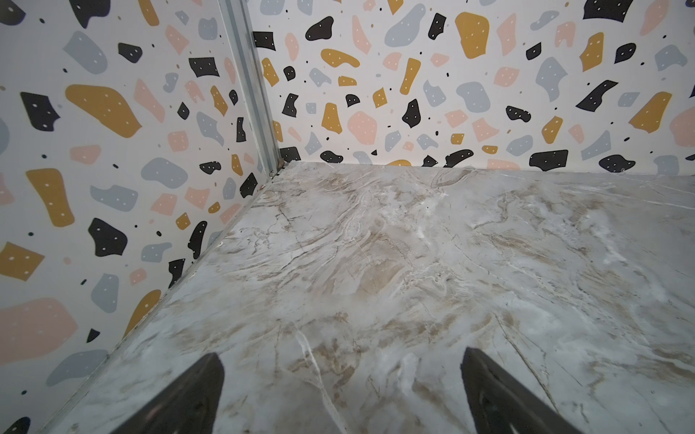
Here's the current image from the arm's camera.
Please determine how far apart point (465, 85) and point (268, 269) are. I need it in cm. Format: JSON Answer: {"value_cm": 40.6}
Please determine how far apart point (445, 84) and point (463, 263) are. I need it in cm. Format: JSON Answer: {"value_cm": 29.3}
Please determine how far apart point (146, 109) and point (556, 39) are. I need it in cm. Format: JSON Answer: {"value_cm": 55.2}
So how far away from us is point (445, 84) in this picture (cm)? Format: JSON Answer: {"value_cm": 40.2}
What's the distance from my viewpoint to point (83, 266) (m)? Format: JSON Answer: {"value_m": 0.243}
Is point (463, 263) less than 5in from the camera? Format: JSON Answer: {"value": false}
